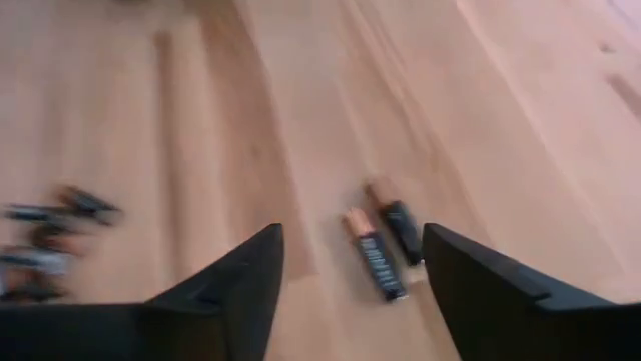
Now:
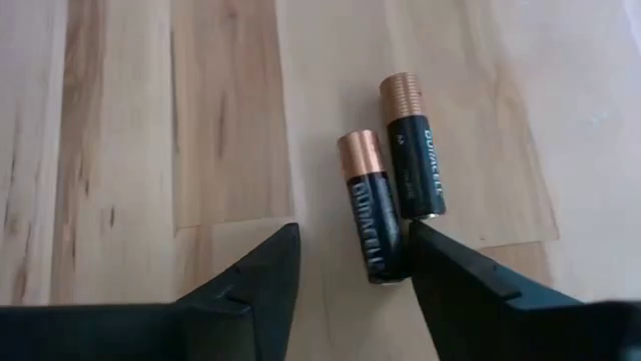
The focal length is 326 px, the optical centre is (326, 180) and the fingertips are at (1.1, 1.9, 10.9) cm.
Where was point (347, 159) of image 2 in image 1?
[349, 227]
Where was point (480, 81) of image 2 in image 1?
[422, 161]
